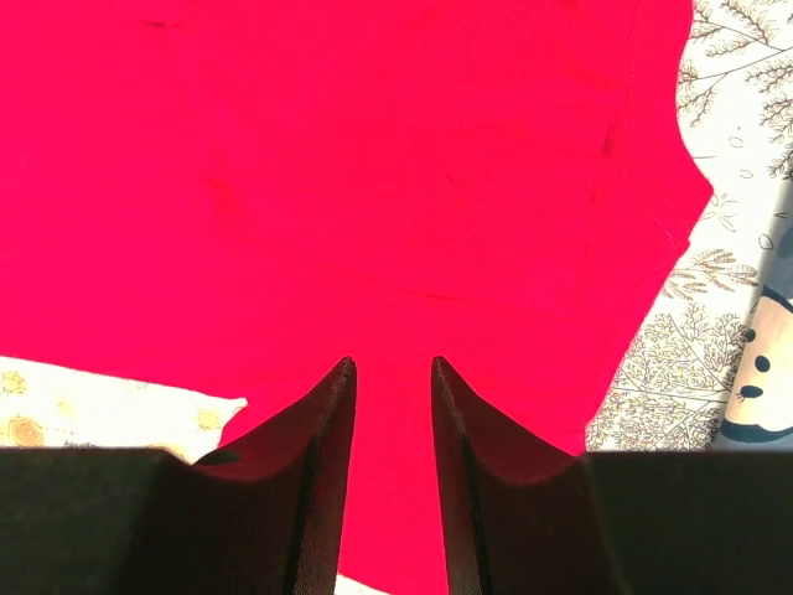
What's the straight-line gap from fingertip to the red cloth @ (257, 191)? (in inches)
The gap from the gripper tips to the red cloth is around 5.8 inches.
